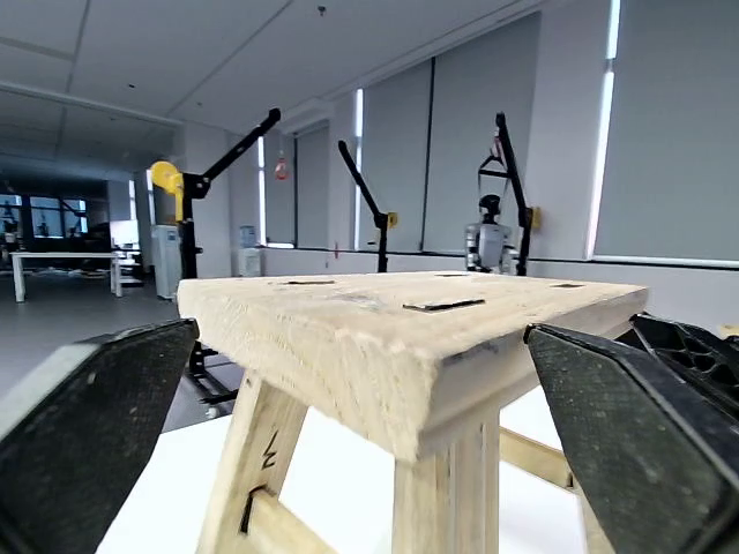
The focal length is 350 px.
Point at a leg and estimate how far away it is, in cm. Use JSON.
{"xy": [268, 418], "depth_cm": 14.2}
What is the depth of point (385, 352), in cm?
7.7
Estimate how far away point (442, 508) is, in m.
0.094
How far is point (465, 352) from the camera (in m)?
0.080
